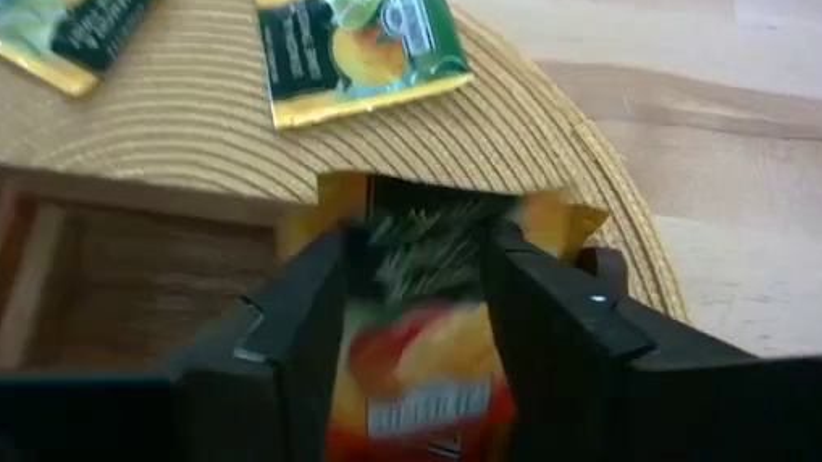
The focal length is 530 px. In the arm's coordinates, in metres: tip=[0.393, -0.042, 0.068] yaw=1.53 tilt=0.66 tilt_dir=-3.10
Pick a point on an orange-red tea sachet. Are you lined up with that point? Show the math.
Orange-red tea sachet: pixel (415, 364)
Where the gripper would land if it went straight down: (422, 263)
Offset right in the picture: about -0.002 m
Offset up in the picture: about -0.023 m
Picture right, in the arm's axes = (cos(yaw), sin(yaw)) = (cos(1.53), sin(1.53)) = (0.041, 0.999)
Picture up, in the arm's axes = (-sin(yaw), cos(yaw)) = (-0.999, 0.041)
Move = offset right * picture right + offset up * picture up = -0.002 * (0.041, 0.999) + (-0.023) * (-0.999, 0.041) = (0.023, -0.003) m
Target = tip + move = (0.393, -0.042) + (0.023, -0.003) = (0.416, -0.045) m
Distance to move = sqrt(0.023^2 + (-0.003)^2) = 0.023 m
Lined up (within 0.02 m)? 0.023 >= 0.02, so no
